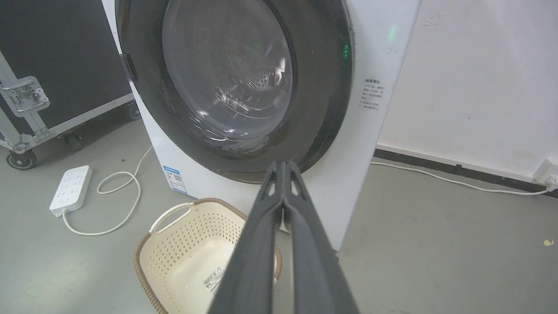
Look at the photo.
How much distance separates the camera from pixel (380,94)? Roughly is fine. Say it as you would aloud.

thirty-two centimetres

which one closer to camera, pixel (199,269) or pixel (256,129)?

pixel (256,129)

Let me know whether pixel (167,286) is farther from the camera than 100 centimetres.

no

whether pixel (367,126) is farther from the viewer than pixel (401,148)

no

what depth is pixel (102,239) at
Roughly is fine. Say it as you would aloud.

sixty-four centimetres

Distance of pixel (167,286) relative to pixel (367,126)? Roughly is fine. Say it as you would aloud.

fifty-eight centimetres

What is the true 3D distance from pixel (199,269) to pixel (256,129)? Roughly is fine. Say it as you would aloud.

forty-one centimetres

